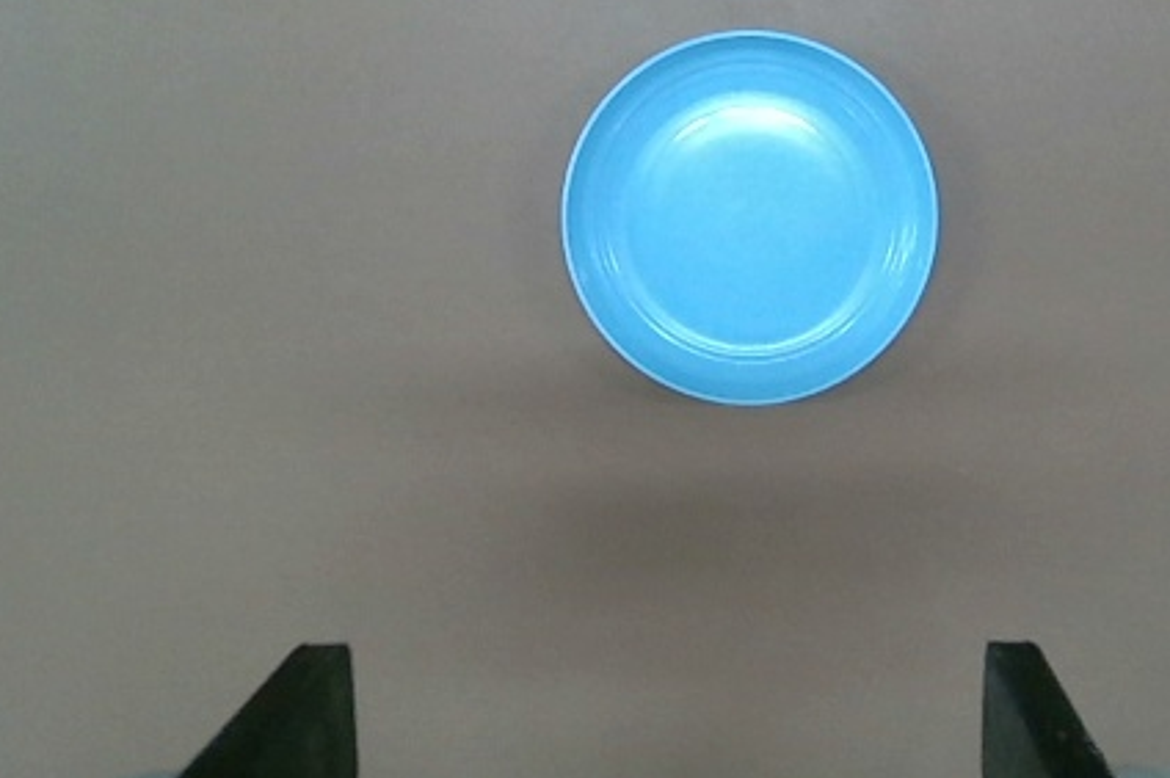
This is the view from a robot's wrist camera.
What would you say the width of the blue plate is? [metres] Answer in a sentence.
Answer:
The physical width of the blue plate comes out to 0.196 m.
What's the z-distance of the blue plate from the camera? [metres] Answer in a sentence.
Answer:
In camera coordinates, the blue plate has a depth of 0.580 m.
